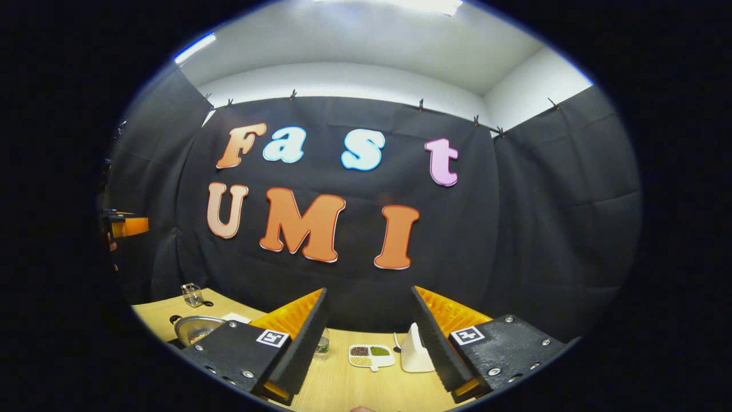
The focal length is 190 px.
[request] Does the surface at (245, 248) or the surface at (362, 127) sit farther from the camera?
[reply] the surface at (362, 127)
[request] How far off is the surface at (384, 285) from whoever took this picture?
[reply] 28.2 in
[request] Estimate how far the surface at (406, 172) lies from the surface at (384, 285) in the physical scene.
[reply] 22.0 in
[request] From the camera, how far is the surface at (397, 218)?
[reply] 29.4 in
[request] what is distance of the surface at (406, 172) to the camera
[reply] 30.1 in
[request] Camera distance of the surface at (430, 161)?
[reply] 31.2 in
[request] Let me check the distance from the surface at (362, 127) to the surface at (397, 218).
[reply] 19.7 in
